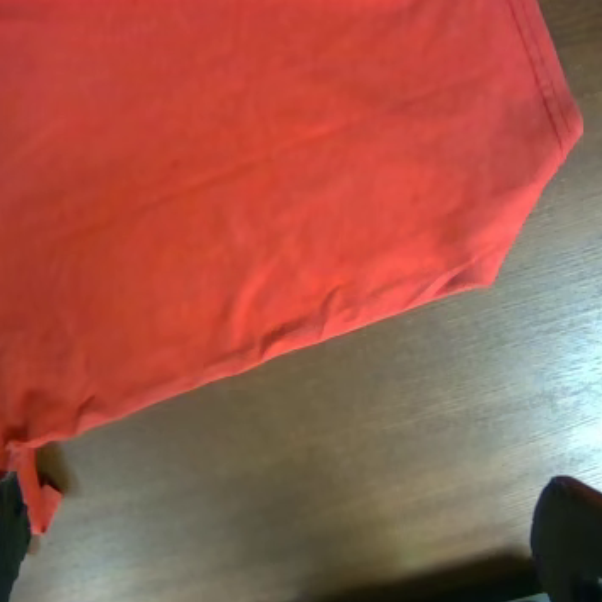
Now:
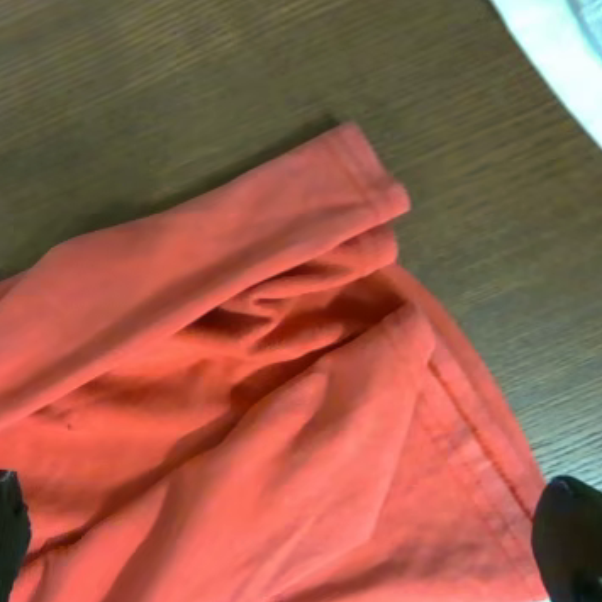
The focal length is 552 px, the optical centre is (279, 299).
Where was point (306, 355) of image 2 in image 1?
out of view
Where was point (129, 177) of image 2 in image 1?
out of view
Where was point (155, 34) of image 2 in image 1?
out of view
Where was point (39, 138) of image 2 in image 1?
out of view
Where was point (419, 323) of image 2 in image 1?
out of view
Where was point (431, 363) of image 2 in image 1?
out of view
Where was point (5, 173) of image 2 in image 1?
out of view
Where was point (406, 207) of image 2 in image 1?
out of view
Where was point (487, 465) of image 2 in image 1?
out of view
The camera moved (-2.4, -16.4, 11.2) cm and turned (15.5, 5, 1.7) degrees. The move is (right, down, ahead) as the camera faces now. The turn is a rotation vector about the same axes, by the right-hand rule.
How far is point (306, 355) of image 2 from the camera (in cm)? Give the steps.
Same point in image 1: out of view, so can't triangulate
Depth by eye ≈ 22.8 cm
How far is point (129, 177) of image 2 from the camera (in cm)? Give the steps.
Same point in image 1: out of view, so can't triangulate
Depth by eye ≈ 23.7 cm
